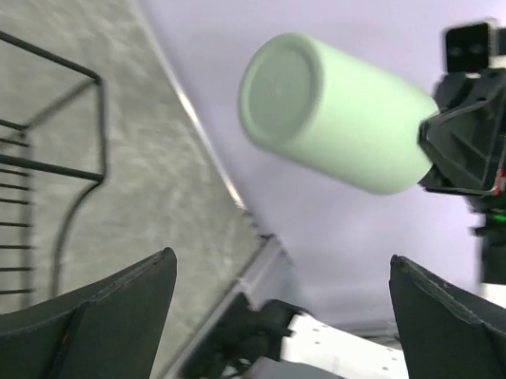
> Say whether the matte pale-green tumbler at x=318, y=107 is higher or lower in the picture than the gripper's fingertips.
Higher.
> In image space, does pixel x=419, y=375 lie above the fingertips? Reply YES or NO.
NO.
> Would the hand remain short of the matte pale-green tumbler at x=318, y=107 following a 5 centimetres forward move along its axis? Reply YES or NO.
YES.
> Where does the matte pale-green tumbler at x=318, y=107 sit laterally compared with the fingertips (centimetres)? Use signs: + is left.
-1.6
